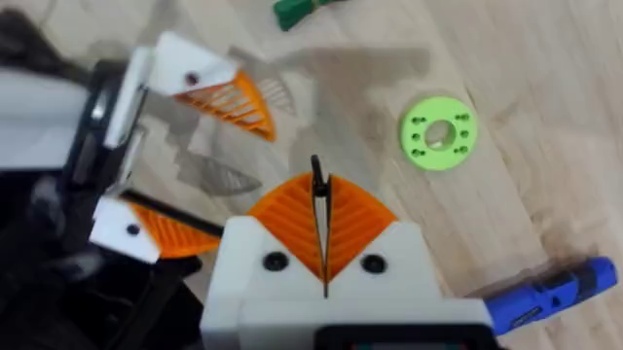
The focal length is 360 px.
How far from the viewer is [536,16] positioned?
403 millimetres

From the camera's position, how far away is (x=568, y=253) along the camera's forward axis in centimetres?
49.1

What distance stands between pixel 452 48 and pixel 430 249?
26.0 centimetres

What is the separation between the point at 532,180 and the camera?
1.505 feet

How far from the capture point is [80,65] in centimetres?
40.9

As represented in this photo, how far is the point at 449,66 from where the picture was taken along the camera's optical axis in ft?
1.367

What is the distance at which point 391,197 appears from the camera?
1.515ft

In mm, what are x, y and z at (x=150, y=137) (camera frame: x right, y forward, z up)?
(-202, 435, 39)

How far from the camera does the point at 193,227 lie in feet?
0.930

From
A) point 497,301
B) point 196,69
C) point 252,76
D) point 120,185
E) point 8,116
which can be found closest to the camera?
point 8,116

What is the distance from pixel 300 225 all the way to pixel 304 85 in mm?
284

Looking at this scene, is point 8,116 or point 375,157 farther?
point 375,157

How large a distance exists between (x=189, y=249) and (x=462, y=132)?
33.0 cm

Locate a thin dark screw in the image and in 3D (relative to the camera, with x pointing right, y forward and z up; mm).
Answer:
[315,174], at (0, 189, -3)

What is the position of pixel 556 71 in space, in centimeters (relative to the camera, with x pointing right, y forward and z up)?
(28.4, 42.0, 11.7)

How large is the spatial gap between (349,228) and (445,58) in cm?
32.5

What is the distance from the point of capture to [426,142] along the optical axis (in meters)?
0.438

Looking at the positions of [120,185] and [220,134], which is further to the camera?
[220,134]
